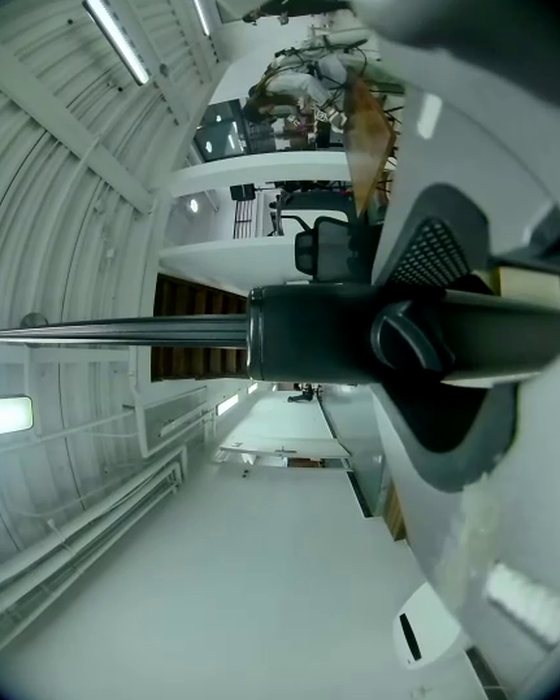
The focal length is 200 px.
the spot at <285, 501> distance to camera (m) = 1.93
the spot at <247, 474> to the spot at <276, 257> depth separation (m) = 0.56
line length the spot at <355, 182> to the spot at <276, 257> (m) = 1.04
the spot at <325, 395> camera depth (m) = 4.17
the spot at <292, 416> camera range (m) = 3.80
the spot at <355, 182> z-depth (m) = 1.02
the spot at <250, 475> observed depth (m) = 2.43
